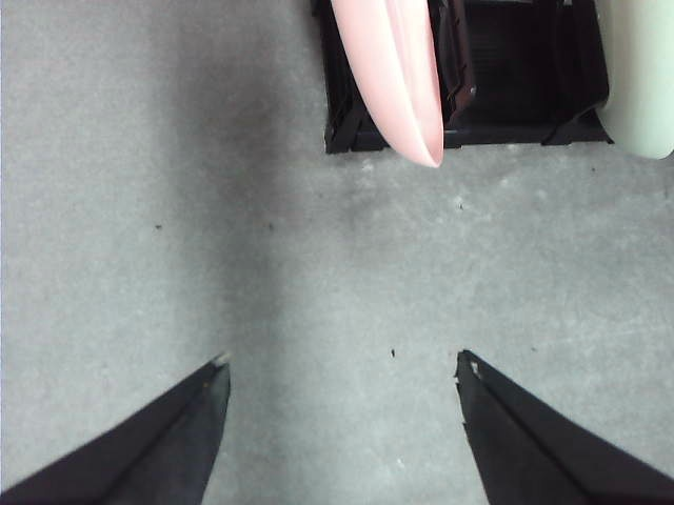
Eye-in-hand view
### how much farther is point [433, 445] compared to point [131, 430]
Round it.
around 25 centimeters

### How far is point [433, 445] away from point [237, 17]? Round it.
around 34 centimeters

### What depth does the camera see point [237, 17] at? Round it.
around 35 centimeters

